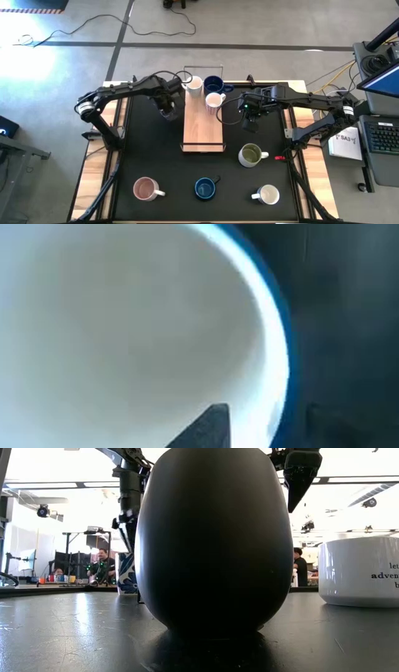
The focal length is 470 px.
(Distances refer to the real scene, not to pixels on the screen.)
What's the spatial distance between the spot at (331, 300) and the spot at (345, 339)? Tell me briefly.
Answer: approx 2 cm
what is distance of the spot at (331, 300) to the camera
Tell me briefly.
Answer: About 21 cm.
Report the depth value at the spot at (372, 384). Answer in a sentence.
Answer: It's about 21 cm away.
Can you tell how far the spot at (354, 416) is from the camera? Answer in a sentence.
Answer: That's 22 cm.
Depth estimate for the spot at (344, 341), please. Tell me briefly.
Answer: Somewhere near 21 cm.
How far do you reckon the spot at (344, 341) is from the spot at (357, 412)? Tell me briefly.
Answer: Estimated: 4 cm.
Please tell me the depth of the spot at (264, 243) as seen from the camera. Tell me briefly.
Answer: Looks like 20 cm.
